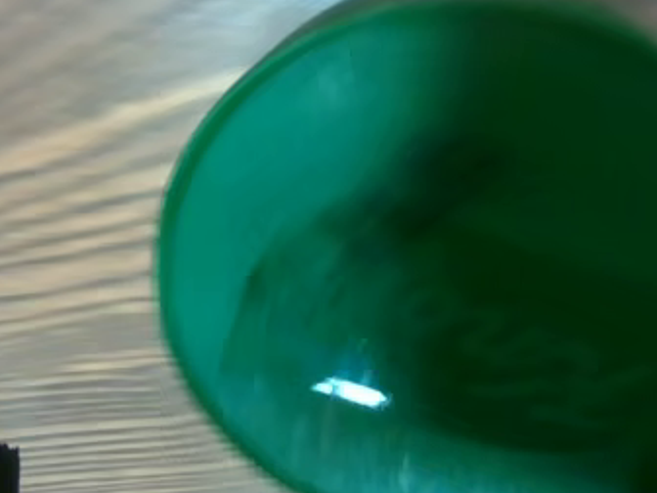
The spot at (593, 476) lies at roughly 7 cm from the camera.
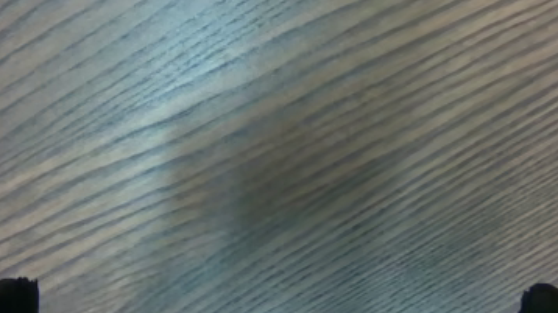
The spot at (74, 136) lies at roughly 22 cm from the camera.
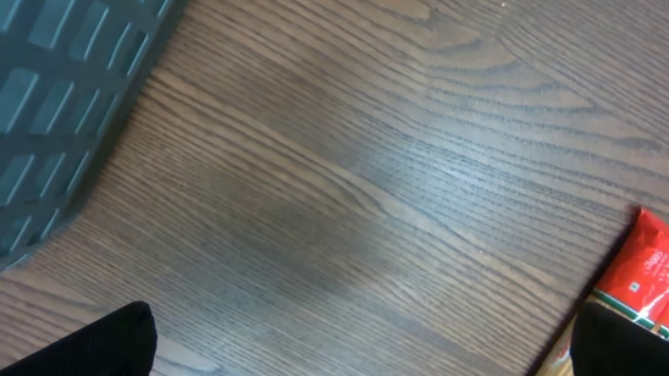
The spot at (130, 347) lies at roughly 9 cm from the camera.
